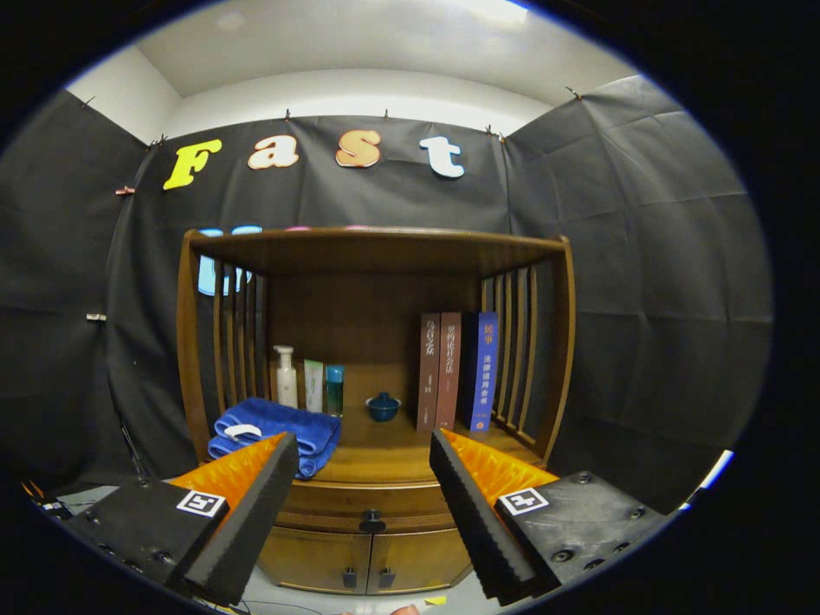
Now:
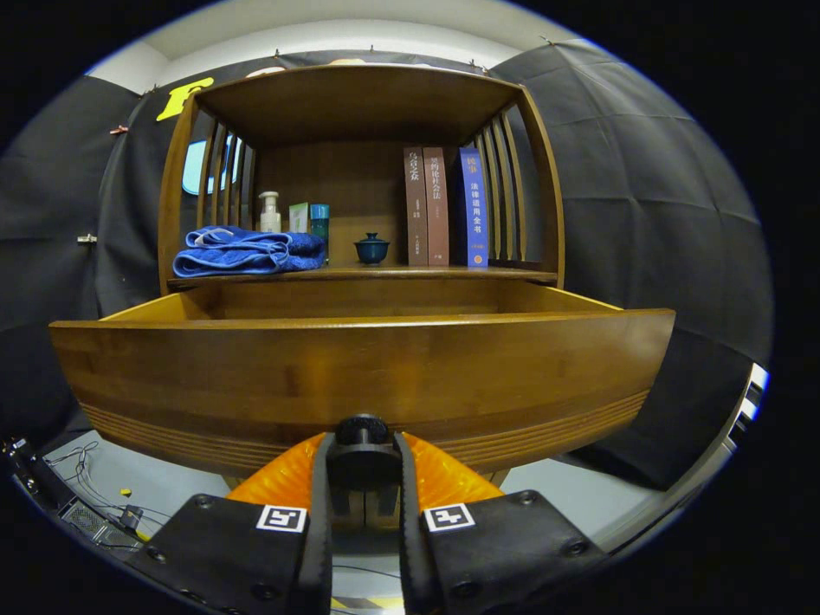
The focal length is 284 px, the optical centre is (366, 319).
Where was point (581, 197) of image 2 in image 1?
[591, 311]
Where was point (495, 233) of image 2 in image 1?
[501, 391]
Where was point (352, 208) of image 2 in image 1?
[365, 354]
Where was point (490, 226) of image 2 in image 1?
[497, 386]
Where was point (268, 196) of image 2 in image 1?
[284, 352]
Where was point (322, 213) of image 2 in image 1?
[337, 377]
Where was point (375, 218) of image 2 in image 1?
[387, 367]
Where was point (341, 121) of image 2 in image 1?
[357, 267]
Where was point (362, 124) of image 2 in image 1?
[378, 269]
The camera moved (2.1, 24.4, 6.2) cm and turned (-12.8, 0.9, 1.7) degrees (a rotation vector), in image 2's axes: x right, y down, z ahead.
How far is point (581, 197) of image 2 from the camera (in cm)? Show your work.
Same point in image 1: (591, 311)
Lens distortion: too large to triangulate
Depth ≈ 62.7 cm
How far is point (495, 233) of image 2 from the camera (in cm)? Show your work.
Same point in image 1: (501, 391)
Lens distortion: too large to triangulate
Depth ≈ 48.5 cm
